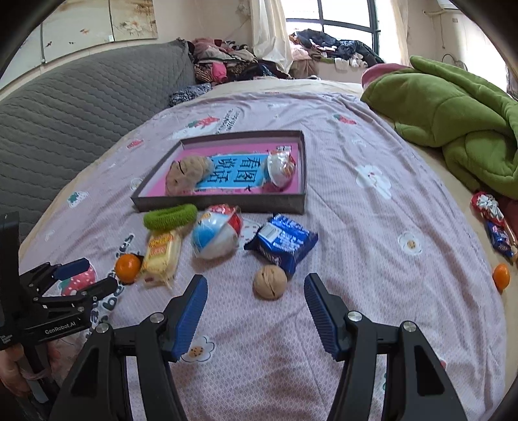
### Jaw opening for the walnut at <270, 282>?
3.4 centimeters

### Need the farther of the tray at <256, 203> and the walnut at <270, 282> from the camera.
The tray

